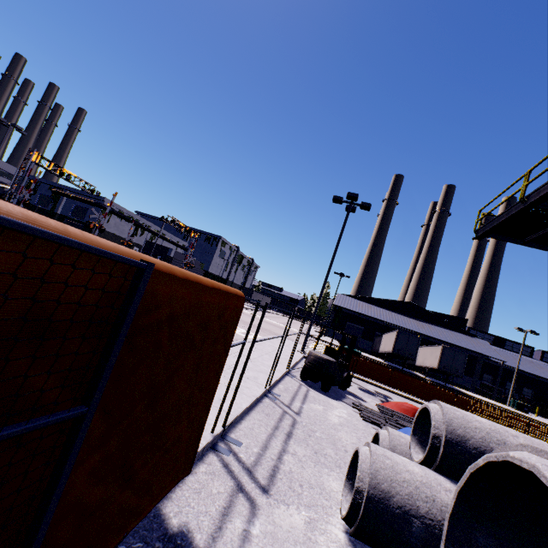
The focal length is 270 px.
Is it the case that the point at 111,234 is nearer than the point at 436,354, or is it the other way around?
the point at 436,354

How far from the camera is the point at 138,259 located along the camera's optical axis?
1342 mm

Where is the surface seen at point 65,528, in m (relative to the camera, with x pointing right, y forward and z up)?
(-1.06, 1.39, -1.29)

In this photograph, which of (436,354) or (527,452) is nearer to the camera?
(527,452)

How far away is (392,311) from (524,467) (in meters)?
48.8

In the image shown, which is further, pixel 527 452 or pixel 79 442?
pixel 527 452

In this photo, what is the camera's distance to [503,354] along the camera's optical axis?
46.3 meters

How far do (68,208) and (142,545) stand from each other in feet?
225

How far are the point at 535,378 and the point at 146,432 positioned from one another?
214 feet

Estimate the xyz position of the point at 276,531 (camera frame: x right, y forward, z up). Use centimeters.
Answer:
(3, 297, -279)

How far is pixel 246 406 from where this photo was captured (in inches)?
222

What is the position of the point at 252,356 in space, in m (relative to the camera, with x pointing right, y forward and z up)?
(-0.84, 10.53, -3.18)

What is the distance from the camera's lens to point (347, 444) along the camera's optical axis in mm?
5887

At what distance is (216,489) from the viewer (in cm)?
327

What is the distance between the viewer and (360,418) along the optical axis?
8102mm

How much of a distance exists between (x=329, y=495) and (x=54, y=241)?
4724 mm

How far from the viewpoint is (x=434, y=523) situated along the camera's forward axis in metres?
3.00

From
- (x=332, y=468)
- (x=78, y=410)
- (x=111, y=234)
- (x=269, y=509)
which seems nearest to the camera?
(x=78, y=410)

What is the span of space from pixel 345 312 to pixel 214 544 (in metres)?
48.4

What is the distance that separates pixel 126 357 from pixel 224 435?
3808 mm

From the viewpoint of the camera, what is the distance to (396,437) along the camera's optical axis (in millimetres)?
4492

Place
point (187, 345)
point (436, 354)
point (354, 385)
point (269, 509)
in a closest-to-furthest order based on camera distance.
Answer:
point (187, 345)
point (269, 509)
point (354, 385)
point (436, 354)

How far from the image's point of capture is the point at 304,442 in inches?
209
